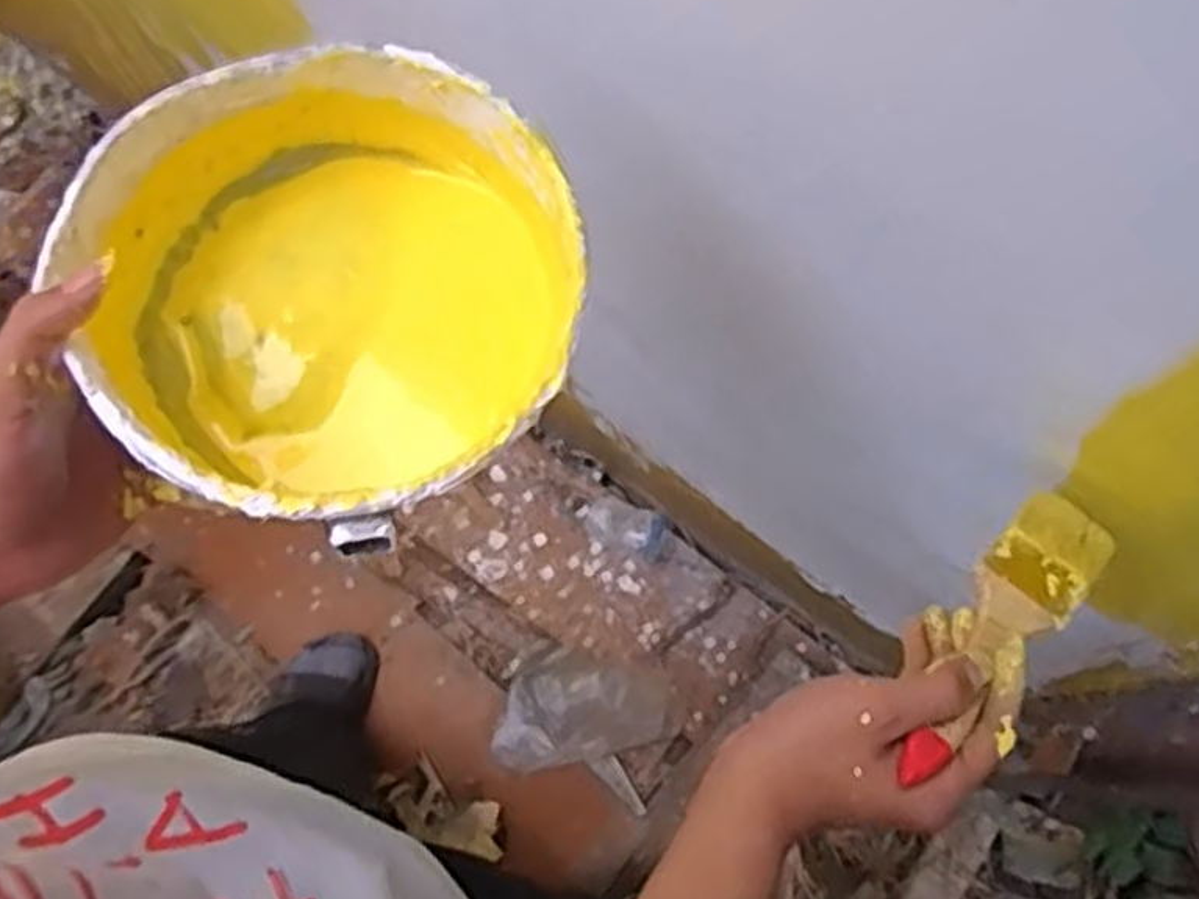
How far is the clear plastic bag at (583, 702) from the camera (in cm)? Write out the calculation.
Edge pixels: (501, 715), (675, 697)
Real size ~ 20.3 cm
Size in pixels = sqrt((675 - 501)**2 + (715 - 697)**2) = 175 px
Focal length ~ 1100 px
Depth = focal length * real size / size in pixels = 1100 * 20.3 / 175 = 127.6 cm
